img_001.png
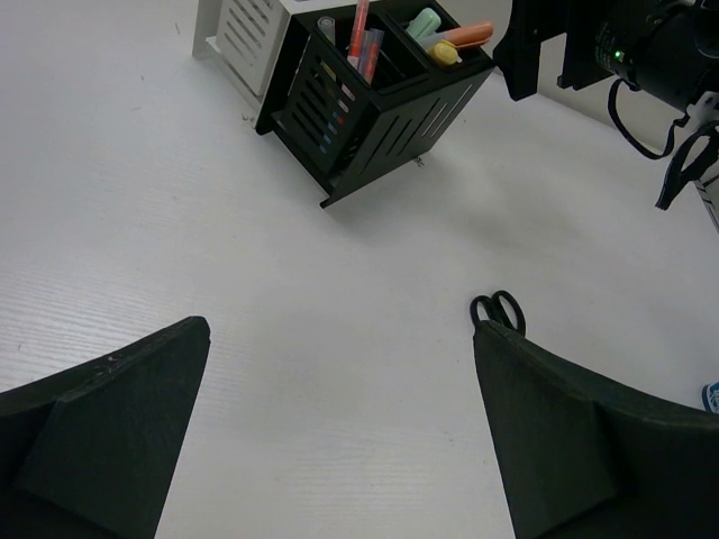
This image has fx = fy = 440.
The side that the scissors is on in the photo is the right.
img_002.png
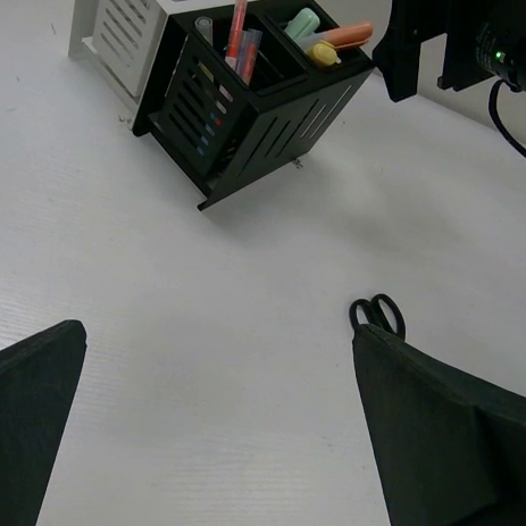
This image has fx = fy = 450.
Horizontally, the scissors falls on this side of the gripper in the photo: right
